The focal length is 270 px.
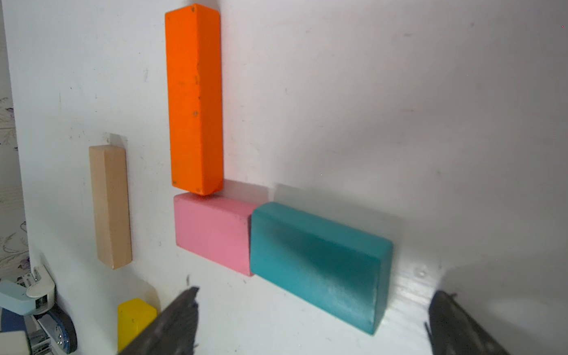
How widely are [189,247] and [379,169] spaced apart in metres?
0.111

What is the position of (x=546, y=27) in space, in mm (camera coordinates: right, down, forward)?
(69, -37, 63)

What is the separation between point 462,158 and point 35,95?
41.4 centimetres

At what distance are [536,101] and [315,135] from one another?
2.77 inches

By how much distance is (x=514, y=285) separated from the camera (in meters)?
0.081

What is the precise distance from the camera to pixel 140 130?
7.56 inches

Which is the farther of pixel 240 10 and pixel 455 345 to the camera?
pixel 240 10

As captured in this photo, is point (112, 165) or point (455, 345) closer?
point (455, 345)

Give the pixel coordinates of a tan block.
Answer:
[110, 205]

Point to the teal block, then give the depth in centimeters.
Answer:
(319, 264), 10.7 centimeters

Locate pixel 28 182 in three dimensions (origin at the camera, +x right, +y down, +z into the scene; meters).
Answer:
(-0.334, 0.003, 0.389)

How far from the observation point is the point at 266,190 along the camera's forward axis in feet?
0.436

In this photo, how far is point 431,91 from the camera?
82 mm

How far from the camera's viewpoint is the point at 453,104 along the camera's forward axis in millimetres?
80

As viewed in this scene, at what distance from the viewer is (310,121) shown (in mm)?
111

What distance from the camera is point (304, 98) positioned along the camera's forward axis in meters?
0.110

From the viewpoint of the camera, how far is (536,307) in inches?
3.11

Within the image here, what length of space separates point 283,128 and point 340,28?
4.5cm

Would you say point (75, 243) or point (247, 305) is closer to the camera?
point (247, 305)
